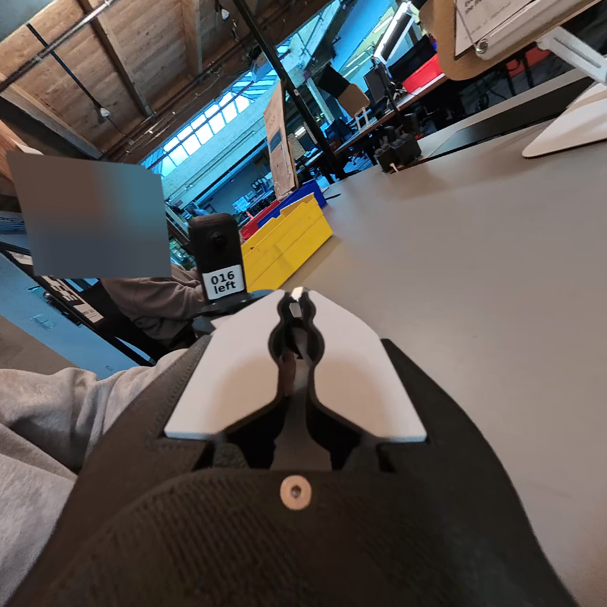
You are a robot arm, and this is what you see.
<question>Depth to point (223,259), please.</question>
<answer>25.9 centimeters</answer>
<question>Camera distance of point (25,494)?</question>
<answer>22.0 centimeters</answer>
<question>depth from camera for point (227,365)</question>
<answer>8.3 centimeters</answer>
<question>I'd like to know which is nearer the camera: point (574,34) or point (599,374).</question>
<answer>point (599,374)</answer>
